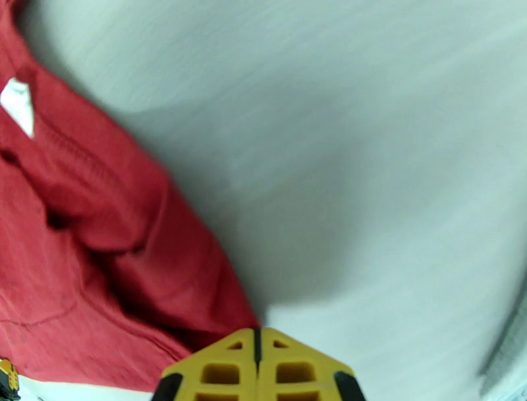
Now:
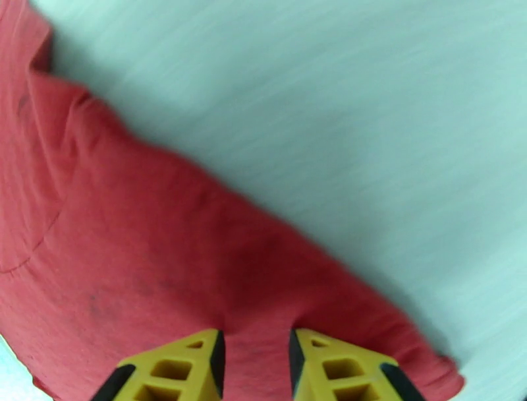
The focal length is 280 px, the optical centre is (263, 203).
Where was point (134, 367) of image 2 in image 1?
on the gripper
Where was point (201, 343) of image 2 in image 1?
on the gripper
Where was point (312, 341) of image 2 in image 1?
on the gripper
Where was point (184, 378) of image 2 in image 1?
on the gripper
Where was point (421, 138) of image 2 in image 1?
[73, 20]
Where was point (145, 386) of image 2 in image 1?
on the gripper
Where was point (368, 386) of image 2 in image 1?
on the gripper
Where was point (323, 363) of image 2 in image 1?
on the gripper
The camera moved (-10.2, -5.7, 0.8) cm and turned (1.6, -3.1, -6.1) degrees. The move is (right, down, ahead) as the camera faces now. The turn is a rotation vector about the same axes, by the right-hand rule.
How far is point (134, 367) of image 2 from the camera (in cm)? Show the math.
Match in image 1: it moves with the camera, so can't triangulate
Depth ≈ 5.9 cm
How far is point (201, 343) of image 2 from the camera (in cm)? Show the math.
Match in image 1: it moves with the camera, so can't triangulate
Depth ≈ 7.8 cm
